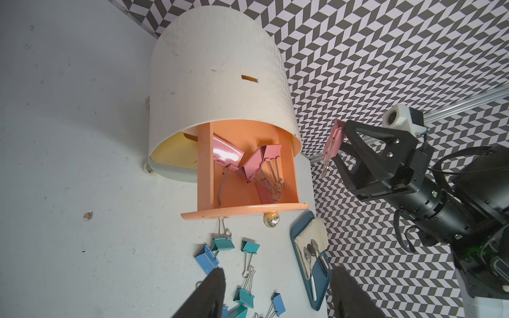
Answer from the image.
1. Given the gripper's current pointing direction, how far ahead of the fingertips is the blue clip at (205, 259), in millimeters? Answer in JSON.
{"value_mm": 180}
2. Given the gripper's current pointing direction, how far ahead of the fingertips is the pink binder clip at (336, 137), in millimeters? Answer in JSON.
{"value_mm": 184}
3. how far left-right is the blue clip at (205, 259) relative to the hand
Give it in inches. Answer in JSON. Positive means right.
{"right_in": -5.0}
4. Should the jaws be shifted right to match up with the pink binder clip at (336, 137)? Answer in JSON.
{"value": true}
